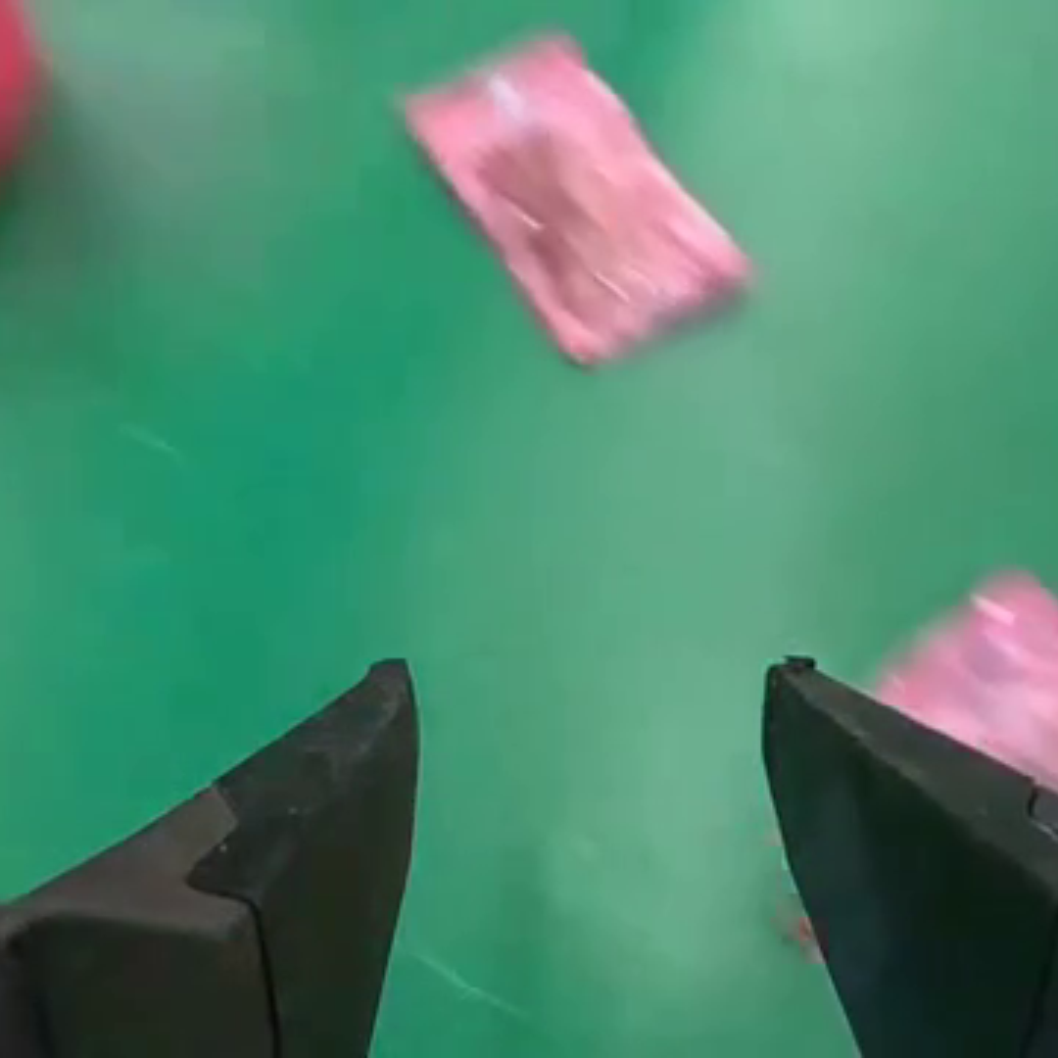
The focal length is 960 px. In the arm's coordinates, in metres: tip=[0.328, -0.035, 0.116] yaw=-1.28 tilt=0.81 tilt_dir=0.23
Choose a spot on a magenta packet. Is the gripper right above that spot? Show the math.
Magenta packet: pixel (621, 254)
Spot straight below the gripper: (523, 854)
Error right in the picture ≈ 0.030 m
Error up in the picture ≈ 0.171 m
Picture right, in the arm's axes = (cos(yaw), sin(yaw)) = (cos(-1.28), sin(-1.28)) = (0.287, -0.958)
Picture up, in the arm's axes = (-sin(yaw), cos(yaw)) = (0.958, 0.287)
Move = error right × picture right + error up × picture up = 0.030 × (0.287, -0.958) + 0.171 × (0.958, 0.287) = (0.172, 0.020) m
Target = tip + move = (0.328, -0.035) + (0.172, 0.020) = (0.500, -0.015) m
Length of the move = √(0.172² + 0.020²) = 0.173 m
Lined up (within 0.02 m)? 0.173 ≥ 0.02, so no
